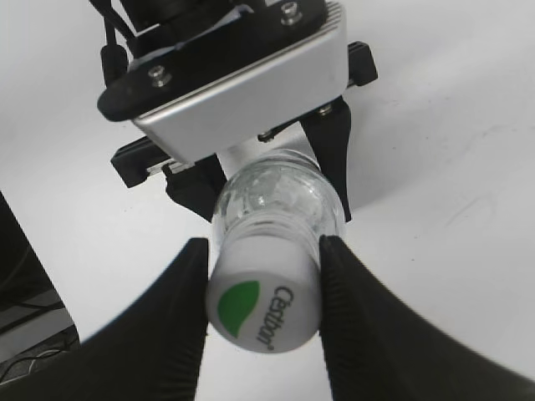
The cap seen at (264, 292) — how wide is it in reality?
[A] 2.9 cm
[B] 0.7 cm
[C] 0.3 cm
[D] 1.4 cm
[A]
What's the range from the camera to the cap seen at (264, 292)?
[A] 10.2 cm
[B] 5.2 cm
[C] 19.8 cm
[A]
